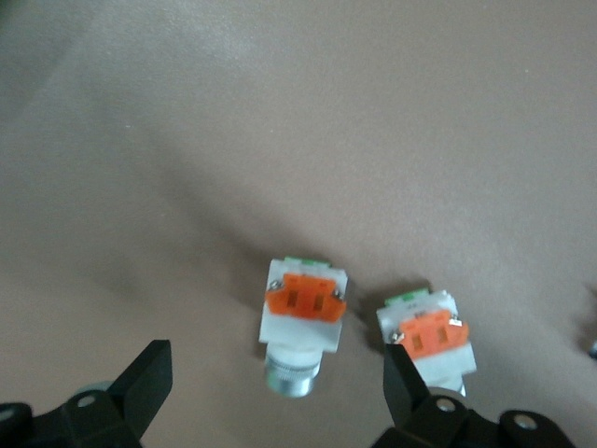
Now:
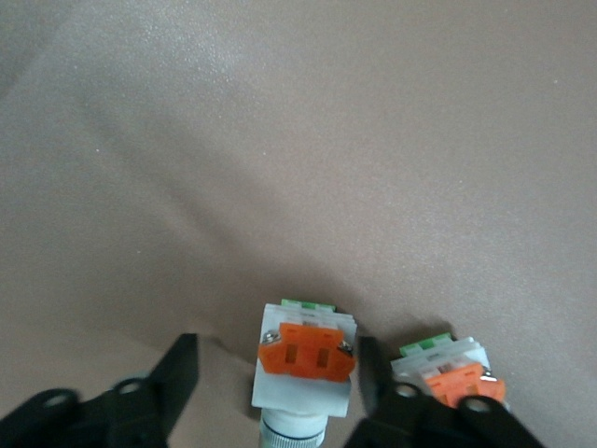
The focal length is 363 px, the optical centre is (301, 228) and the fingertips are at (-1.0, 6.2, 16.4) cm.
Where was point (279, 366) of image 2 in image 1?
[282, 308]
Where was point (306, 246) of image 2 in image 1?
[306, 212]
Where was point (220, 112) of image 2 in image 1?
[234, 94]
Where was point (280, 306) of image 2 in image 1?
[283, 262]
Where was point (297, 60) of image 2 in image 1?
[300, 49]
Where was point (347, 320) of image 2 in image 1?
[340, 274]
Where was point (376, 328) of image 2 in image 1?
[364, 282]
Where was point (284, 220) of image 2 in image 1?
[287, 189]
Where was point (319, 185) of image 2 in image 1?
[318, 159]
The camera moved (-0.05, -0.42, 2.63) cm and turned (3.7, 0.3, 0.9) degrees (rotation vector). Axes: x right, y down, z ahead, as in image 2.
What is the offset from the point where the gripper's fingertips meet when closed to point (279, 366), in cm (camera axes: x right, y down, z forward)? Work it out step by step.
Same point in image 1: (282, 308)
Lens distortion: small
Corrected for the turn = (282, 308) rotated by (-3.7, -0.3, -0.9) degrees = (281, 333)
Shift in y = 333 - 366 = -33 px
Pixels from centre = 333 - 228 = 105 px
Depth = (focal length * move down - pixels from centre * move ahead) / shift = (363 * (-0.42) - 105 * 2.63) / (-33) = (-152.46 - 276.15) / (-33) = -428.61 / (-33) = 13.0 cm
Right of the camera = (x - centre x) * depth / focal length = (279 - 301) * 13.0 / 363 = -0.8 cm
Down from the camera = (y - centre y) * depth / focal length = (366 - 228) * 13.0 / 363 = 4.9 cm
From the fingertips = (right, down, depth) - fingertips = (-0.8, 4.9, 13.0) - (-1.0, 6.2, 16.4) = (0.2, -1.3, -3.4) cm
If I closed now, would that point be between the fingertips? maybe
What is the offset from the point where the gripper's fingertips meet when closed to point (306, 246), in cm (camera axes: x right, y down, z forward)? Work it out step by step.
Same point in image 1: (306, 212)
Lens distortion: small
Corrected for the turn = (306, 212) rotated by (-3.7, -0.3, -0.9) degrees = (304, 235)
Shift in y = 235 - 246 = -11 px
Pixels from centre = 235 - 228 = 7 px
Depth = (focal length * move down - pixels from centre * move ahead) / shift = (363 * (-0.42) - 7 * 2.63) / (-11) = (-152.46 - 18.41) / (-11) = -170.87 / (-11) = 15.5 cm
Right of the camera = (x - centre x) * depth / focal length = (306 - 301) * 15.5 / 363 = 0.2 cm
Down from the camera = (y - centre y) * depth / focal length = (246 - 228) * 15.5 / 363 = 0.8 cm
From the fingertips = (right, down, depth) - fingertips = (0.2, 0.8, 15.5) - (-1.0, 6.2, 16.4) = (1.2, -5.4, -0.9) cm
If I closed now, would that point be between the fingertips? no
